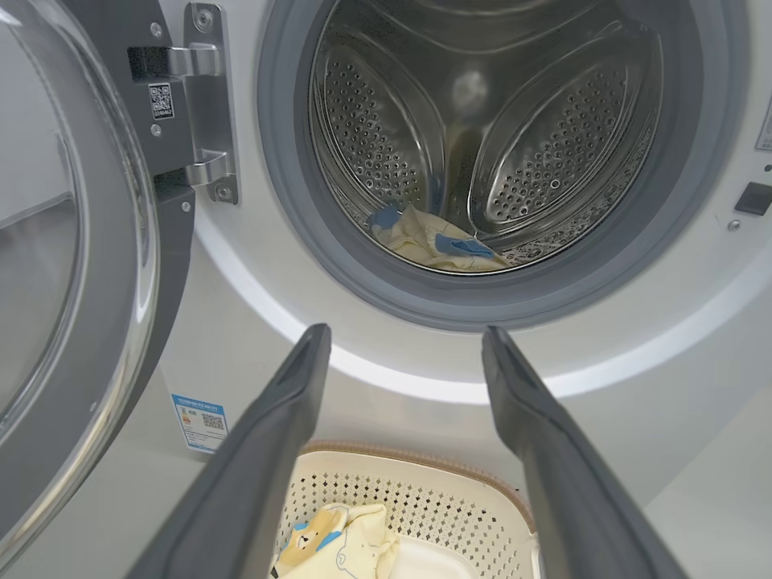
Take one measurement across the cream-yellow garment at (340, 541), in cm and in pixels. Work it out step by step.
Real size ≈ 12.6 cm
Opposite edges: (289, 541), (398, 541)
Size in the image = 398 - 289 = 109 px
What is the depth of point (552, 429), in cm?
7.7
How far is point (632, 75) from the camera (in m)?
0.274
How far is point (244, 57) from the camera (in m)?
0.244
